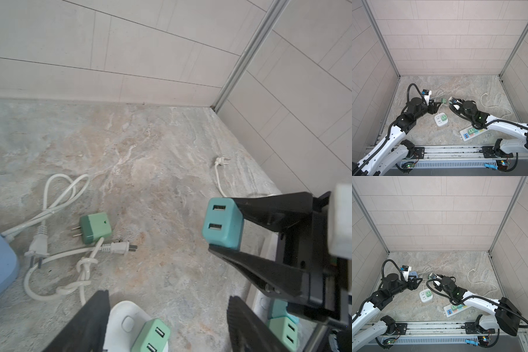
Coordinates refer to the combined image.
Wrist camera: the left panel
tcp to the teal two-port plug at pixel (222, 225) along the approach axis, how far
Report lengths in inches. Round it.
3in.
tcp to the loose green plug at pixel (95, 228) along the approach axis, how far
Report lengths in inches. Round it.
8in.
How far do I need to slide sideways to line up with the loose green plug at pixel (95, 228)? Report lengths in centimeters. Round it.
Best guess: 12cm to the left.
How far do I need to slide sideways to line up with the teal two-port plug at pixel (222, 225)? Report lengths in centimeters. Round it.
5cm to the right.
